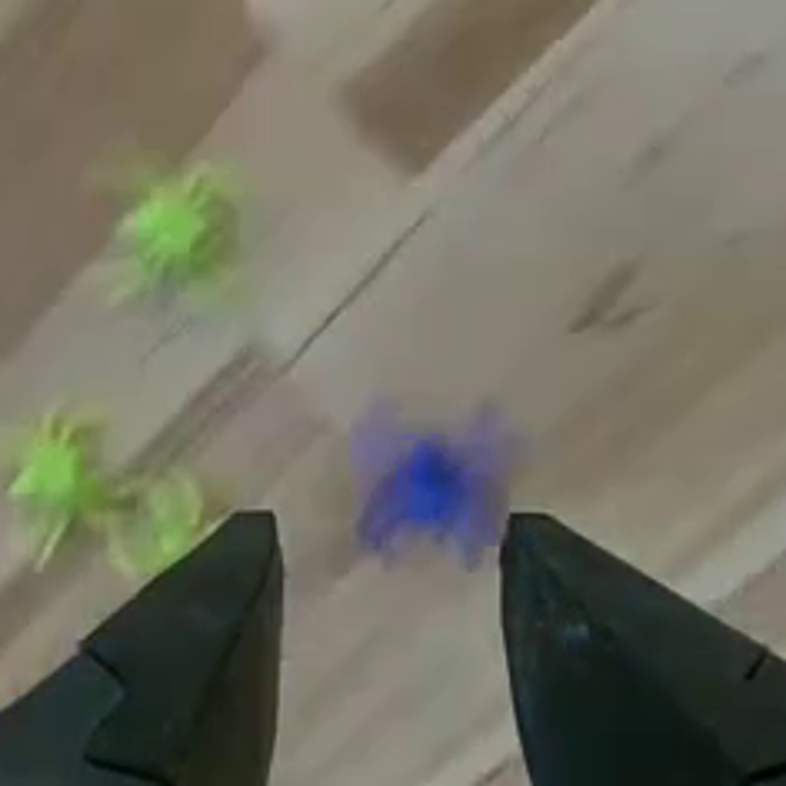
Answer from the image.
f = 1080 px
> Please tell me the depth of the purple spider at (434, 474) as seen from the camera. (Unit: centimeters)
Estimated at 19.4 centimeters.
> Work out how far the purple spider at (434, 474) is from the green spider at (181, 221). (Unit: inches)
Approximately 2.6 inches.
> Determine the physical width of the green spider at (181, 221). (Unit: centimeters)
2.3 centimeters wide.
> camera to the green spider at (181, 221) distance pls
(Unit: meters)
Estimated at 0.199 meters.
